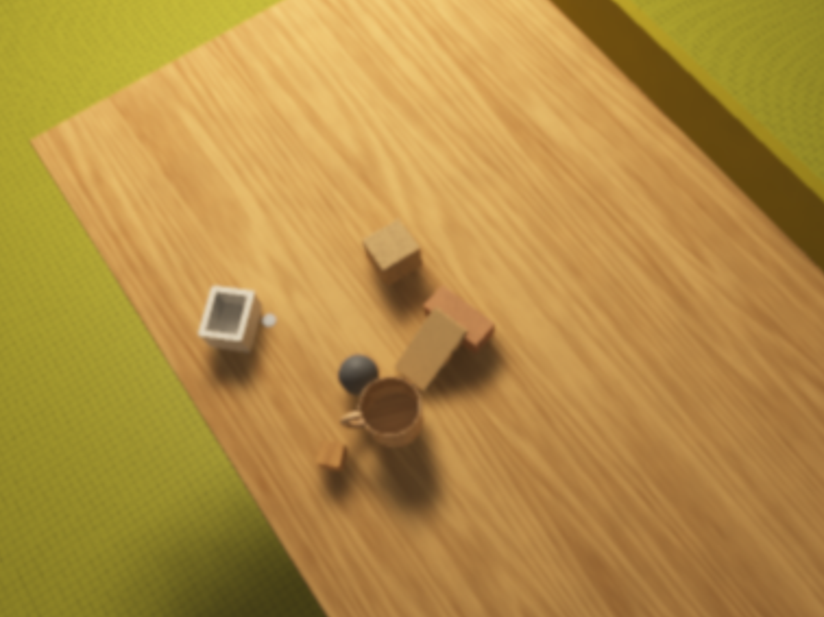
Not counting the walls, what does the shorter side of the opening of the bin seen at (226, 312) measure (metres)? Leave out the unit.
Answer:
0.046
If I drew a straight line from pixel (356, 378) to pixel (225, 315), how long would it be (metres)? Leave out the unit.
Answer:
0.233
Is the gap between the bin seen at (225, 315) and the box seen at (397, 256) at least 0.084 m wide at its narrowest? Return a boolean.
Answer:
true
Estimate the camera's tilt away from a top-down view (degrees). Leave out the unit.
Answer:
25
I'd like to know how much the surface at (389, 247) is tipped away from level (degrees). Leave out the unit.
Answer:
0
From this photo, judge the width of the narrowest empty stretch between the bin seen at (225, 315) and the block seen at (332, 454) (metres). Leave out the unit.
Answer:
0.177
